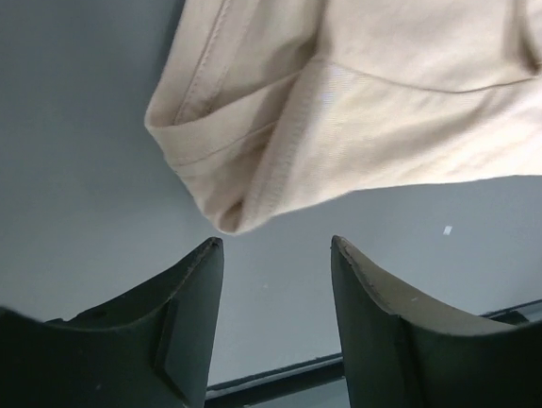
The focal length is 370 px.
> How far from the camera would you say the spot at pixel [335, 141] is? A rough figure will do. Tell me briefly.
Roughly 7 inches.
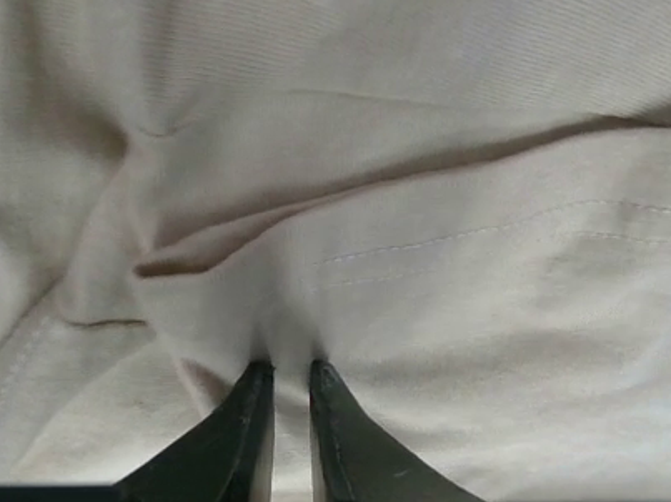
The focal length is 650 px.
> How far from the camera would you say the spot at pixel [157, 338] is? A rough figure will do. Tell me briefly.
Roughly 5 inches.
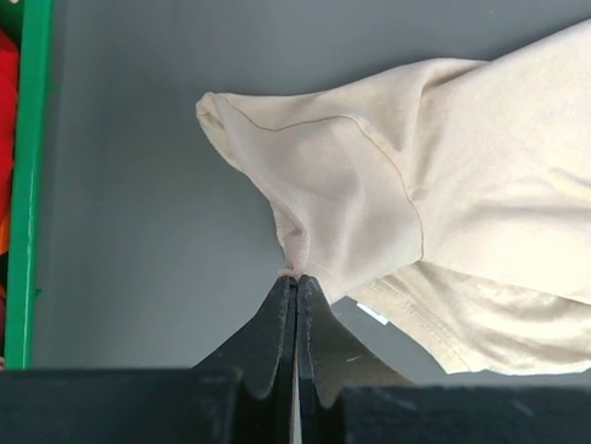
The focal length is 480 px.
> How far from the camera would you say the spot at pixel [479, 331] is? A rough figure will do. Tell me briefly.
Roughly 16 inches.
